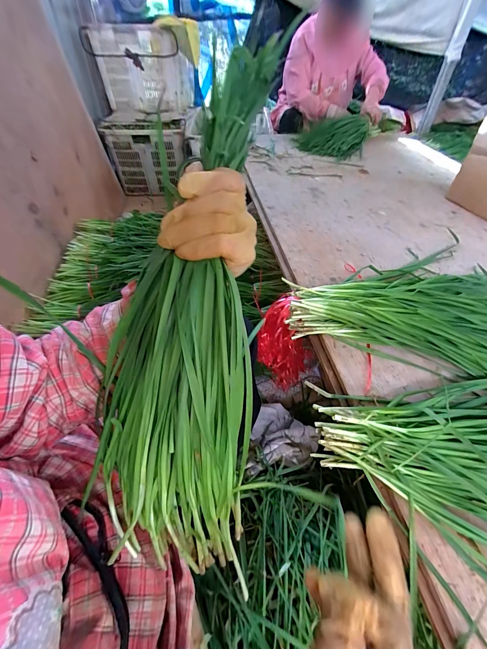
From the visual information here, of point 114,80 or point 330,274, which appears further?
point 114,80

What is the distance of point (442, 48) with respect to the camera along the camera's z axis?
1851 millimetres

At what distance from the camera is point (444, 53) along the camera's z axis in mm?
1859

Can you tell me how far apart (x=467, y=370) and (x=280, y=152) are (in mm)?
1127

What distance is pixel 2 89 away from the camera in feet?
2.748

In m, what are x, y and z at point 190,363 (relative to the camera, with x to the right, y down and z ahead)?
(-0.042, 0.032, 0.227)

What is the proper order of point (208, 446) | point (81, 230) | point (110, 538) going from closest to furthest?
point (208, 446) → point (110, 538) → point (81, 230)

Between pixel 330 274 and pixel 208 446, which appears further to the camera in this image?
pixel 330 274

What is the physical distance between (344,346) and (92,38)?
1.951 meters

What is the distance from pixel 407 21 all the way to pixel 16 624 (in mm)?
2742

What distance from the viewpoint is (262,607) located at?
0.366 meters

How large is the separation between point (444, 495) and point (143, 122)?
190.5 cm

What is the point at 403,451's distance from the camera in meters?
0.355

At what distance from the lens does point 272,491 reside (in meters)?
0.520

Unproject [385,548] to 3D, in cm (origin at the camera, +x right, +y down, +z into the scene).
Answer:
(9.5, 14.9, 18.6)

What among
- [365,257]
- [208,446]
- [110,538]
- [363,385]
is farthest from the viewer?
[365,257]

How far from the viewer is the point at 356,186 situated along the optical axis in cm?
100.6

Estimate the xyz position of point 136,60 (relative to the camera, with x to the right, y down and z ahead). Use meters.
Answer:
(-0.536, -1.331, 1.416)

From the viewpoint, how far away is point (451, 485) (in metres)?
0.342

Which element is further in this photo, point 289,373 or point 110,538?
point 289,373

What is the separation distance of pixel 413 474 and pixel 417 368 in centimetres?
18.2

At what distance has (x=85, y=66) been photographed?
143.7cm

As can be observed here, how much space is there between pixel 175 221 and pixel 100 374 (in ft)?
0.584
